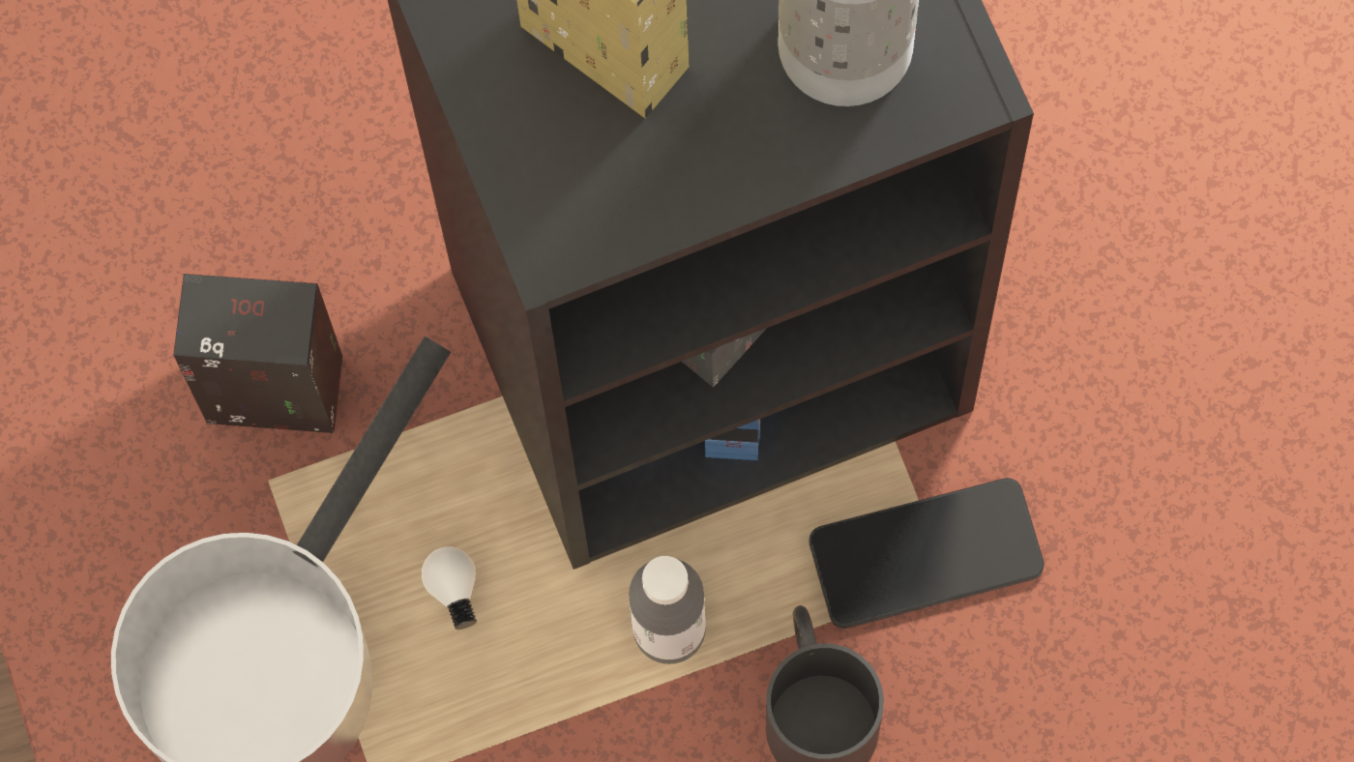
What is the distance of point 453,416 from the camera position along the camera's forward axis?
8.899 ft

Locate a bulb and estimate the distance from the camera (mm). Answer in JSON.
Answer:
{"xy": [452, 583], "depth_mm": 2642}

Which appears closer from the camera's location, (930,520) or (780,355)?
(780,355)

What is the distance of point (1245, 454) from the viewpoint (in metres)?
2.696

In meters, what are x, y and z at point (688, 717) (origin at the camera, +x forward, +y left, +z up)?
(2.649, -0.008, -0.233)

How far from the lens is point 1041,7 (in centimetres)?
279.5

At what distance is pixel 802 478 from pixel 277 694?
39.7 centimetres

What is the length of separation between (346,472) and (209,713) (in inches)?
8.02

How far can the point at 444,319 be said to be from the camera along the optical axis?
2735 mm

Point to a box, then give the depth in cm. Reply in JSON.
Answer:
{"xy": [258, 352], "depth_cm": 255.4}

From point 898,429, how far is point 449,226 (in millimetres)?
368

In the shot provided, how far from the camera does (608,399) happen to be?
2498 millimetres

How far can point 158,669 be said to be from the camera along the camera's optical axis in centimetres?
265.9

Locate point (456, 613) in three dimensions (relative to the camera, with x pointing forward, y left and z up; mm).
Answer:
(2646, 152, -161)

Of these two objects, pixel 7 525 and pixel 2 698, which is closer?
pixel 7 525

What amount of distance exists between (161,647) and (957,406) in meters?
0.582

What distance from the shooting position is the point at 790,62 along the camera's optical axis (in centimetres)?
212.0

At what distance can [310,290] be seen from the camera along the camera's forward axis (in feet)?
8.418

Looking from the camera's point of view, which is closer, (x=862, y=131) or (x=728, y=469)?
(x=862, y=131)
